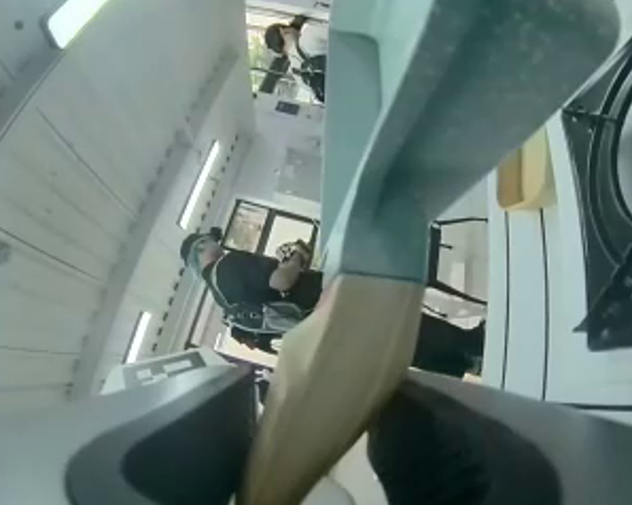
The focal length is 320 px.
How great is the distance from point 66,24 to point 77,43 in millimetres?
607

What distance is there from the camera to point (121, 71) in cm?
209.7

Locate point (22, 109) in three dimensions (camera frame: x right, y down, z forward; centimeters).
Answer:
(-150.2, -68.4, 117.6)

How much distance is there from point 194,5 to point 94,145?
1.887 meters

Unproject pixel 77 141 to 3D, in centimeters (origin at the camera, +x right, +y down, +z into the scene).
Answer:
(-174.3, -77.0, 191.4)

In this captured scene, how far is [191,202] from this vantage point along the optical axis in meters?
3.540

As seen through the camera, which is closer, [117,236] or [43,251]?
[43,251]

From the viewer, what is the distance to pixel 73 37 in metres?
1.186

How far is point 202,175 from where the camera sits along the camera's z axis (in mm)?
3631

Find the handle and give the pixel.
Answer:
[308,406]

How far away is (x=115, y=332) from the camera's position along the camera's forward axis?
2.886 meters

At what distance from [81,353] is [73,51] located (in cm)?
263.1

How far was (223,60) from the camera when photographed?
3.738m

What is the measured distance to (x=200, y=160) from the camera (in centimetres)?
378.7

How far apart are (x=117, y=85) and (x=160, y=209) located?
54.14 inches

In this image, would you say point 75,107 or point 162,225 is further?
point 162,225

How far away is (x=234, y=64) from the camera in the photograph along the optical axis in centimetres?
373.6

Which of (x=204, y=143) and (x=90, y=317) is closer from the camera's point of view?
(x=90, y=317)
